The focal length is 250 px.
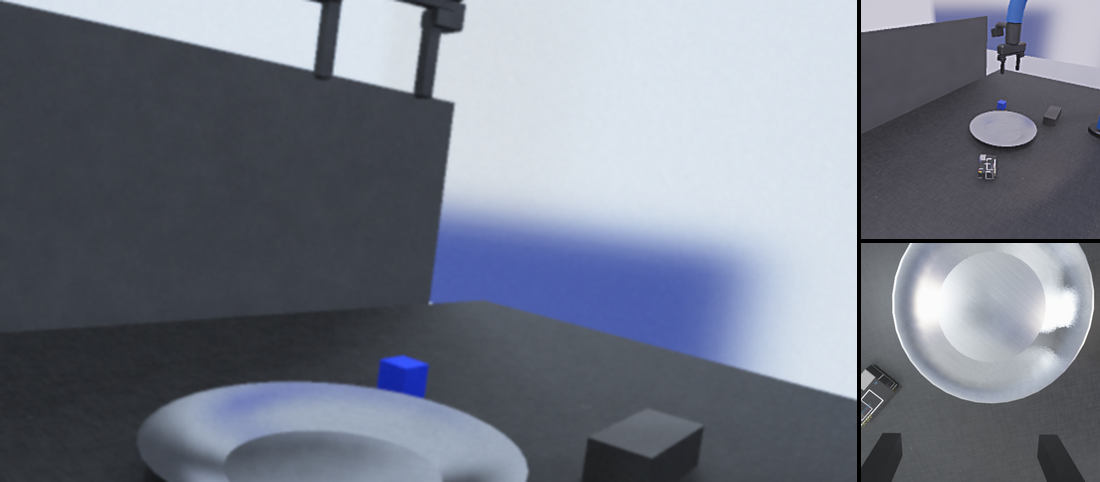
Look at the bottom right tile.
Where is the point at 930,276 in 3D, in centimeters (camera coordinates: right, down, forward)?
(-5.9, -10.0, 29.0)

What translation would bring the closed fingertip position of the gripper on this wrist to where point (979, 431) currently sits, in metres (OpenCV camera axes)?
(0.003, 0.067, 0.259)

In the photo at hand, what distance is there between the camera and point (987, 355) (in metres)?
0.32

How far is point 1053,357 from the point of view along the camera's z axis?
31.4 centimetres

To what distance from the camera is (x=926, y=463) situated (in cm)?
37.1

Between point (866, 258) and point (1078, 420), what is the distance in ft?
1.14

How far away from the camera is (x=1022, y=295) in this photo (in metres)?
0.30

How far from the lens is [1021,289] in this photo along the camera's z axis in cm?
30.2

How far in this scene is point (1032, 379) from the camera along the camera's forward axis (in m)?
0.32

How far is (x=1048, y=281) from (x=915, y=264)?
155mm

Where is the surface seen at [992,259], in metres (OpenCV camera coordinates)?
(0.014, -0.120, 0.292)

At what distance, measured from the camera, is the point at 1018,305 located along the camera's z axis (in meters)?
0.31

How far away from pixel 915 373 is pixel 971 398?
0.270 ft

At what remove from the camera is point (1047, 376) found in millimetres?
315

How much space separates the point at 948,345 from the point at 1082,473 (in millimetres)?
277

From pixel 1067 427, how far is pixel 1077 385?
6.5 cm

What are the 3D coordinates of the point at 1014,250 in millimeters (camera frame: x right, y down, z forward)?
(38, -129, 288)

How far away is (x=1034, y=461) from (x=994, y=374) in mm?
153

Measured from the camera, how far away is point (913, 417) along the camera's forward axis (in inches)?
13.77
